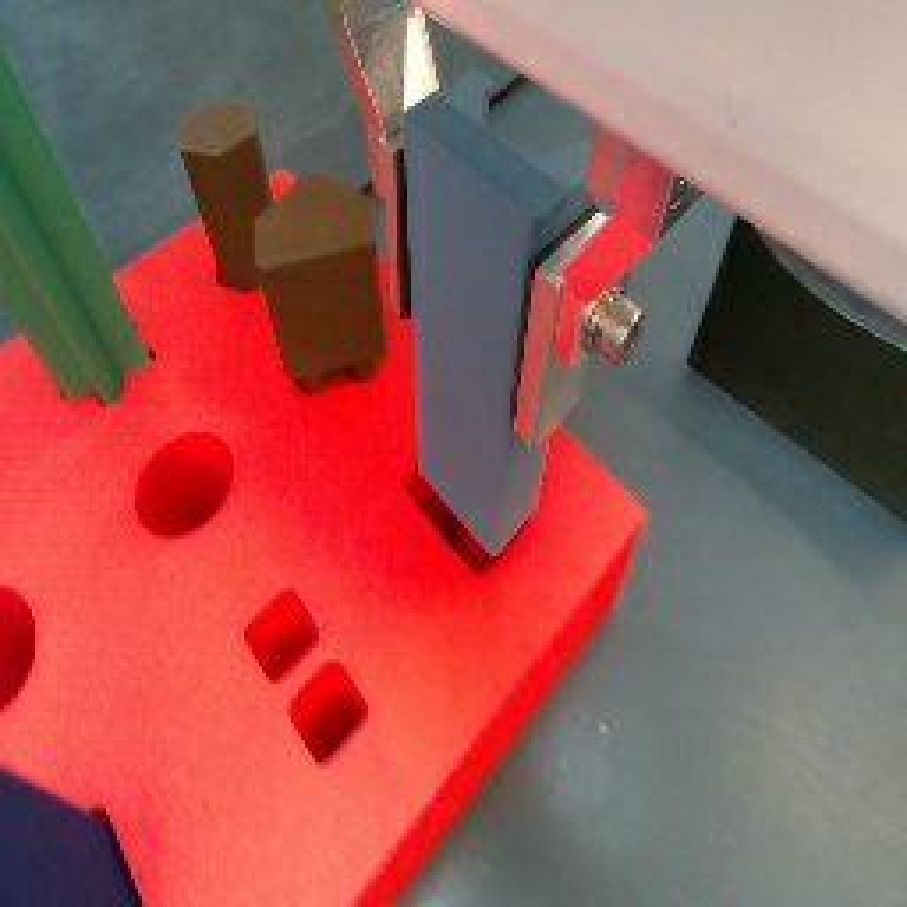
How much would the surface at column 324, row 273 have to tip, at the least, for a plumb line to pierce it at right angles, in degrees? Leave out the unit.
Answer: 90
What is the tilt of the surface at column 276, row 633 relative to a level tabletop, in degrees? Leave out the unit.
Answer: 84
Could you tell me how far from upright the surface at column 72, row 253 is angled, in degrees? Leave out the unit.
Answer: 0
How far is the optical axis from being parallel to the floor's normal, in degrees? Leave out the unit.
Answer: 38
